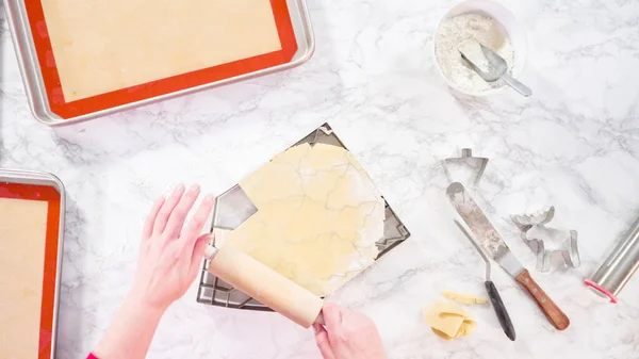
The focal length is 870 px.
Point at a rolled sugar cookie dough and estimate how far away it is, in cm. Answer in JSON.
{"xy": [313, 216], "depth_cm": 133.2}
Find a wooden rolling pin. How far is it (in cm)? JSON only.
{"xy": [265, 284], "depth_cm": 123.3}
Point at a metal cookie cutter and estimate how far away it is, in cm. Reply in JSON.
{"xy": [547, 240], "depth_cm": 136.0}
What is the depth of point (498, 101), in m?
1.389
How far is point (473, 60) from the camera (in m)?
1.343
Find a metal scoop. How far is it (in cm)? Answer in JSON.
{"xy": [496, 70], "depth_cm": 132.8}
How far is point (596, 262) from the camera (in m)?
1.383
